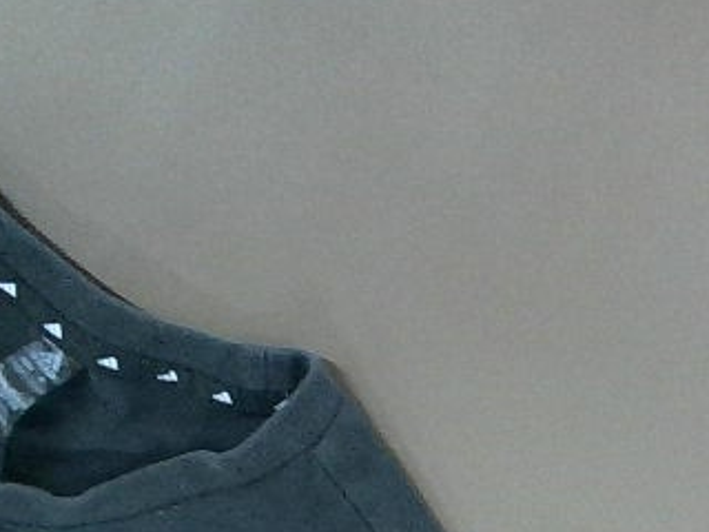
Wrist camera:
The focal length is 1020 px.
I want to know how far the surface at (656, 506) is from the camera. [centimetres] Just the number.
32.0
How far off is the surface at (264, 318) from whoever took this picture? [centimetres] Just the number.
32.2
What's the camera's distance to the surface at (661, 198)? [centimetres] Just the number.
30.5
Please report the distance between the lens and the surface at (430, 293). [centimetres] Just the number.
31.6
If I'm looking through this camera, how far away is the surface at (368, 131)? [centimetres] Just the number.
31.0
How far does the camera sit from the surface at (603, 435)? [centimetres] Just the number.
31.8
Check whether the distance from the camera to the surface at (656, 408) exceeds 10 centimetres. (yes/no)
yes
